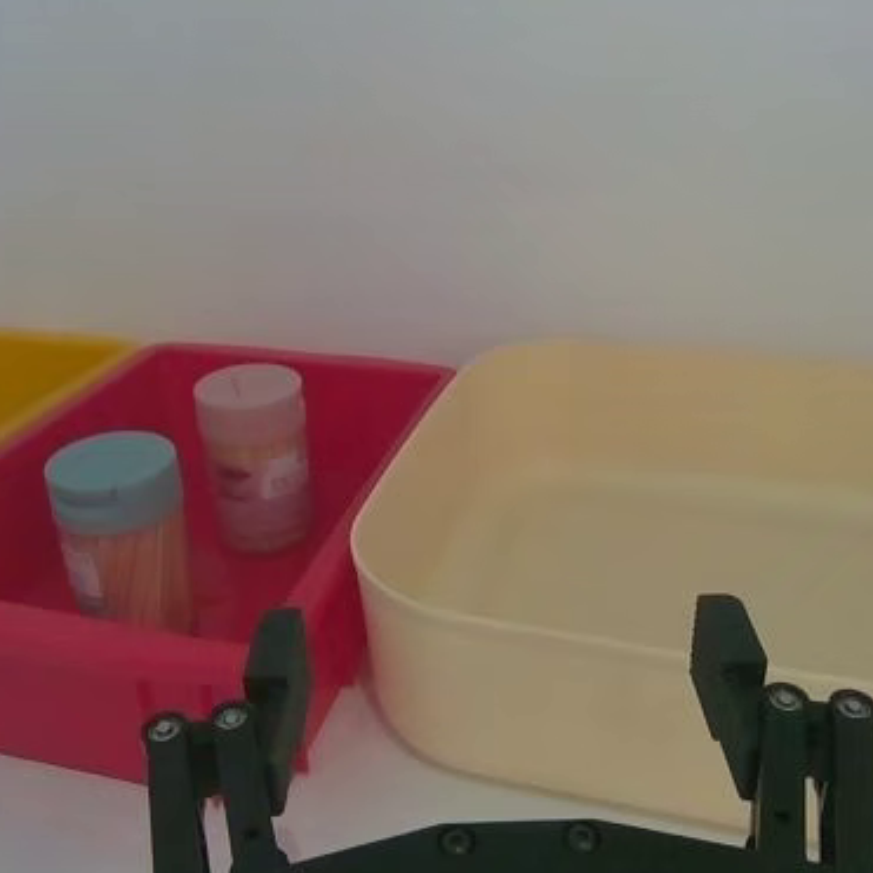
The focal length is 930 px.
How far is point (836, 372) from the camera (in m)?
0.444
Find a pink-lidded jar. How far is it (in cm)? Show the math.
Pixel: (250, 408)
Edges: (244, 366), (275, 550)
Span in the image = sqrt((275 - 244)^2 + (550 - 366)^2) = 187 px
Physical span: about 8.5 cm
Distance = focal length * physical span / span in the image = 930 * 8.5 / 187 = 42.3 cm
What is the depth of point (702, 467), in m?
0.483
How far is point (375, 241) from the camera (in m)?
0.535
